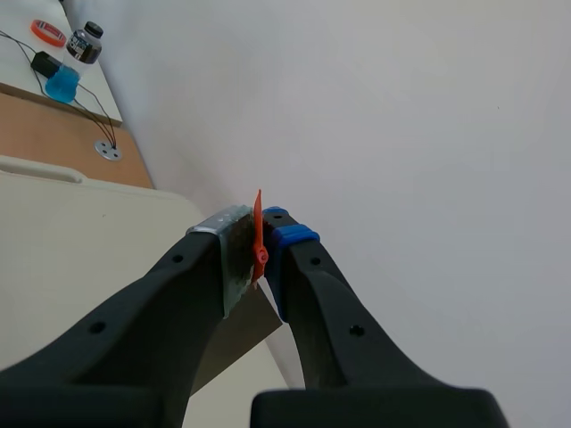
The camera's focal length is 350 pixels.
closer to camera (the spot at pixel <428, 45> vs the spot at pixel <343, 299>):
the spot at pixel <343, 299>
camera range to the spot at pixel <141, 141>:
1035 mm
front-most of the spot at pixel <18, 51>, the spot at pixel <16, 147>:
the spot at pixel <16, 147>
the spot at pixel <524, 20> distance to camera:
504 mm
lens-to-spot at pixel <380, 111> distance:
624 mm
